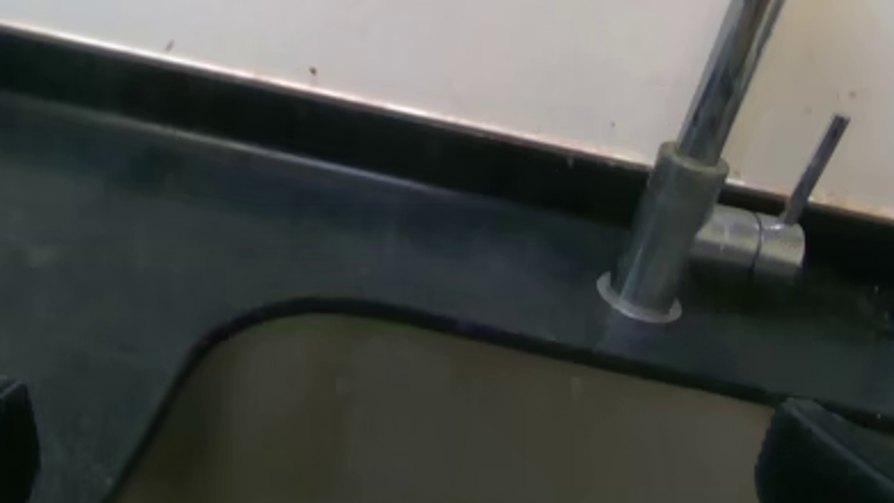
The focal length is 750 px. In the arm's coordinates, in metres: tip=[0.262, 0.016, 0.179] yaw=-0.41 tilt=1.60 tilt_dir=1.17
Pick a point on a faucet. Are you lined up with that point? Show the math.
Faucet: at (687, 225)
Spot straight below the gripper: below the image
Offset right in the image: about 0.165 m
Offset up in the image: about 0.273 m
Image right, in the arm's axes = (cos(yaw), sin(yaw)) = (cos(-0.41), sin(-0.41)) = (0.917, -0.399)
Image up, in the arm's axes = (-sin(yaw), cos(yaw)) = (0.399, 0.917)
Move = offset right * image right + offset up * image up = 0.165 * (0.917, -0.399) + 0.273 * (0.399, 0.917) = (0.260, 0.185) m
Target = tip + move = (0.262, 0.016) + (0.260, 0.185) = (0.522, 0.201) m
Distance to move = sqrt(0.260^2 + 0.185^2) = 0.319 m
Lined up (within 0.02 m)? 0.319 >= 0.02, so no
